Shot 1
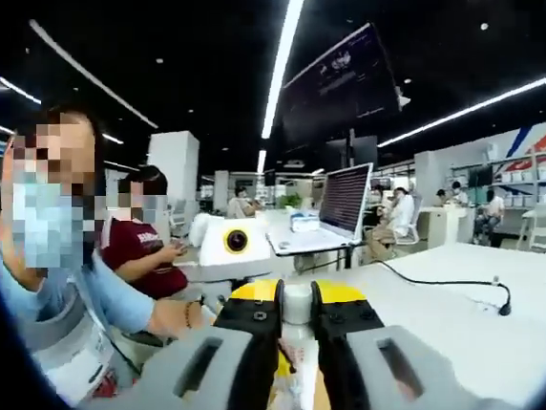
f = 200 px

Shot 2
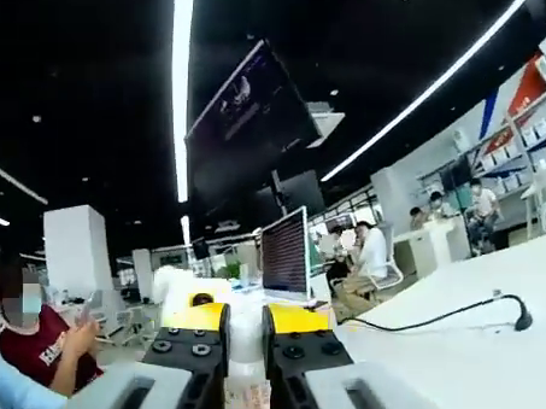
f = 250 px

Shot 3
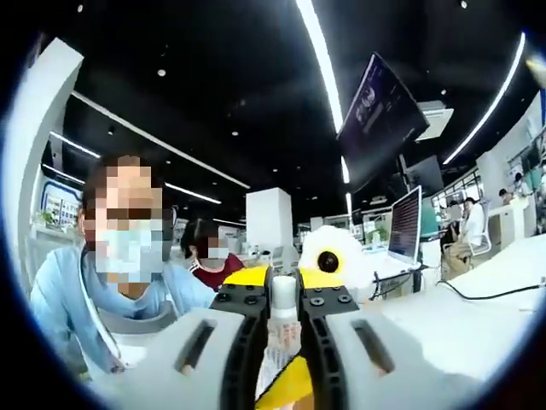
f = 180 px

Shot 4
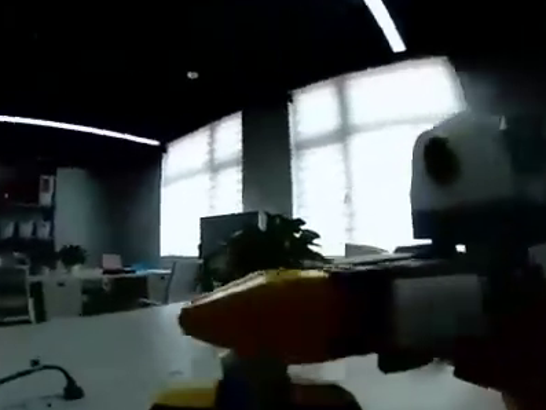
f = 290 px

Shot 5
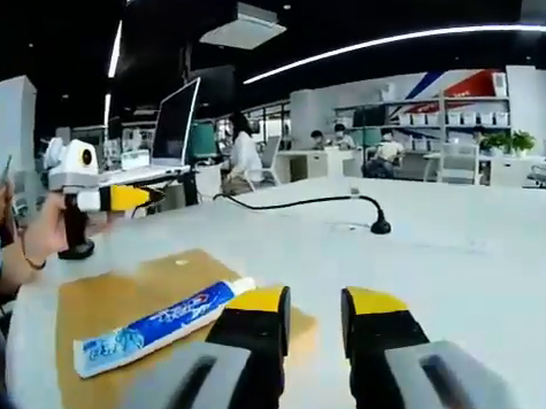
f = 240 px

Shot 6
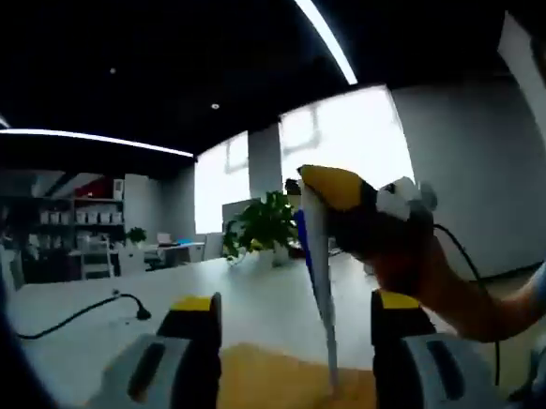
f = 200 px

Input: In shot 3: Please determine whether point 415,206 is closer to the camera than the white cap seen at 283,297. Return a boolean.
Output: False
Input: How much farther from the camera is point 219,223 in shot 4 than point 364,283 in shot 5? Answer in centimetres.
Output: 276.9
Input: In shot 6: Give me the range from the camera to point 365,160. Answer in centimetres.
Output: 226.0
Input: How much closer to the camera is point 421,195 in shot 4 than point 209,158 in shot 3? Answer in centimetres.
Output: 379.3
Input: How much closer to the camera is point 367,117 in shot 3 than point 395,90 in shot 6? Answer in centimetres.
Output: 127.4
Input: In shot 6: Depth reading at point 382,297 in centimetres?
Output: 8.5
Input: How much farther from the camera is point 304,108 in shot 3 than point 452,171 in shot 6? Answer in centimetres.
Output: 114.3
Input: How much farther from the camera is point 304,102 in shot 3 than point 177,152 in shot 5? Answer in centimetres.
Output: 192.0
